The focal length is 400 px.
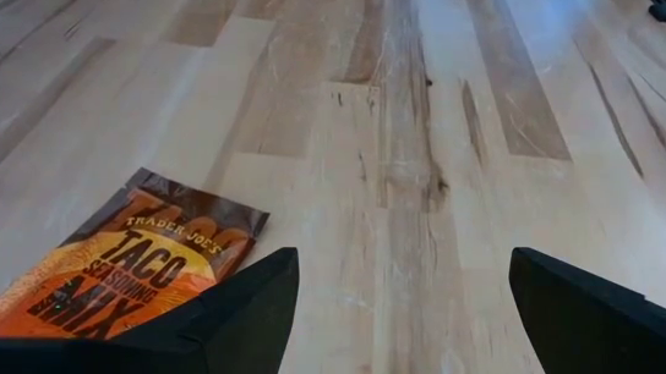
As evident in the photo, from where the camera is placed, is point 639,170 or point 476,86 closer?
point 639,170

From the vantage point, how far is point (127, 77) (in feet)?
0.934

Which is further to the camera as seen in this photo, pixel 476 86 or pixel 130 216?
pixel 476 86

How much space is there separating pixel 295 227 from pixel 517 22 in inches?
12.79

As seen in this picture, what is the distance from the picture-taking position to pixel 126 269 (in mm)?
177

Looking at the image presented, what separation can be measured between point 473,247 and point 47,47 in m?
0.327

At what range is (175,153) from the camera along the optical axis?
0.239 metres

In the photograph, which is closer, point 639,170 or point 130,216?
point 130,216

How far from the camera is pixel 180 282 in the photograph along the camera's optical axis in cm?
17.7

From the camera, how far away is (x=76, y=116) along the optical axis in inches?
10.04

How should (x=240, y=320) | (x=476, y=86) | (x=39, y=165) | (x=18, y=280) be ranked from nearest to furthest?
1. (x=240, y=320)
2. (x=18, y=280)
3. (x=39, y=165)
4. (x=476, y=86)

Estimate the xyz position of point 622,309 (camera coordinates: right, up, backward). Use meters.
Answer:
(0.049, -0.021, -0.063)

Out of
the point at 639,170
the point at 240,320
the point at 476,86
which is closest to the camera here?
the point at 240,320

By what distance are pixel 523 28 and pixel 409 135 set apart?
0.700ft

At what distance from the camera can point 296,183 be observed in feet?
0.751

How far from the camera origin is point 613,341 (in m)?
0.062

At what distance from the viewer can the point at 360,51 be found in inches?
12.87

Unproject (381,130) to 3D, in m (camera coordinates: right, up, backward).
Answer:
(0.033, 0.038, -0.264)

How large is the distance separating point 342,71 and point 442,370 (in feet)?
0.733

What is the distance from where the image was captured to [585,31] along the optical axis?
15.10 inches

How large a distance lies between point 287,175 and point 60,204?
4.58 inches

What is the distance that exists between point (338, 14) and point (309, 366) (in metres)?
0.310

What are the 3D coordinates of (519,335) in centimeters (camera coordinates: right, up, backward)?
(8.7, -6.9, -17.5)
